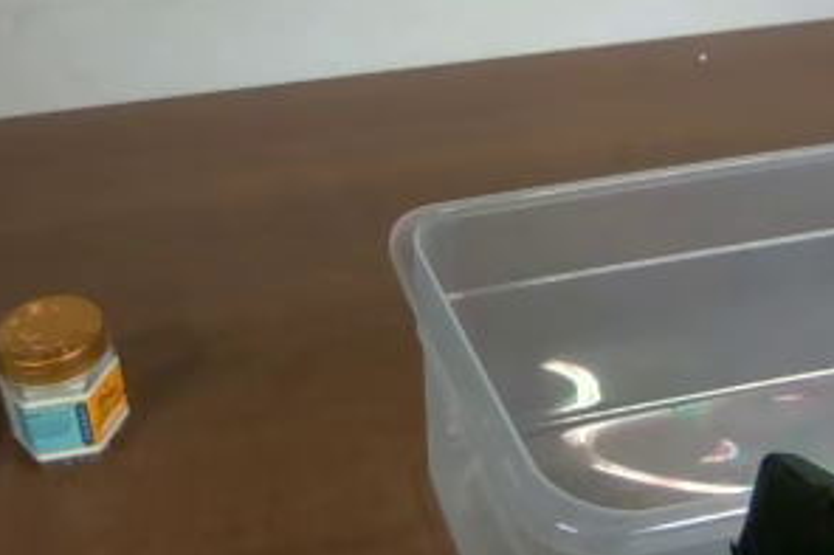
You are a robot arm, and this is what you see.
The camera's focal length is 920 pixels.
* **estimated width of the jar (centimeters):** 4.0
* **the jar long side (centimeters):** 5.9
* **the jar depth (from camera) (centimeters):** 31.8
